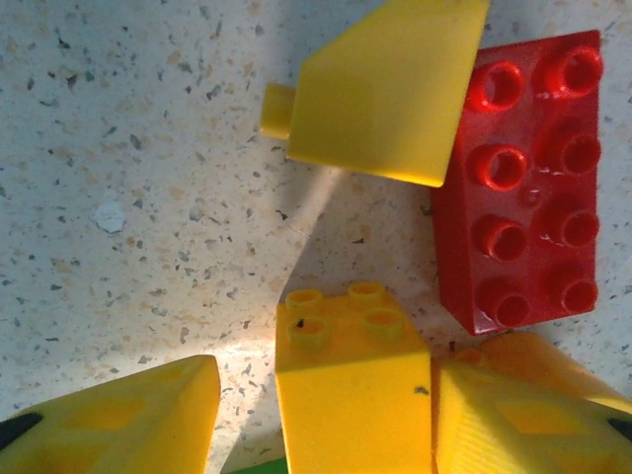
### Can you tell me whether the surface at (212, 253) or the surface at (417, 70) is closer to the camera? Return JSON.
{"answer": "surface at (417, 70)"}

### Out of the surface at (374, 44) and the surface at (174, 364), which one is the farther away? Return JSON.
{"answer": "surface at (174, 364)"}

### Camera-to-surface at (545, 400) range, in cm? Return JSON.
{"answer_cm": 6.8}

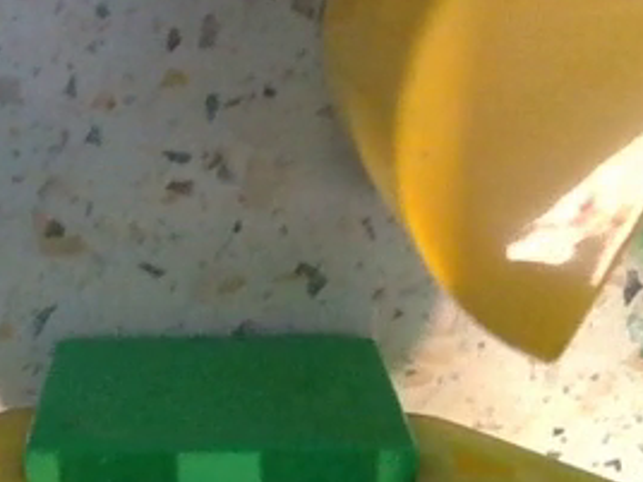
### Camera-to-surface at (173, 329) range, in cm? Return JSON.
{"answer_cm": 9.4}

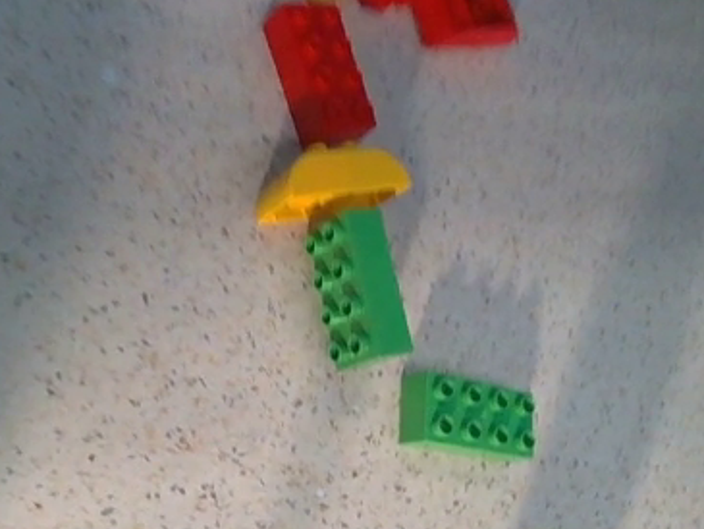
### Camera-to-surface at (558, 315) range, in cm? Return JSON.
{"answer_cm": 41.5}

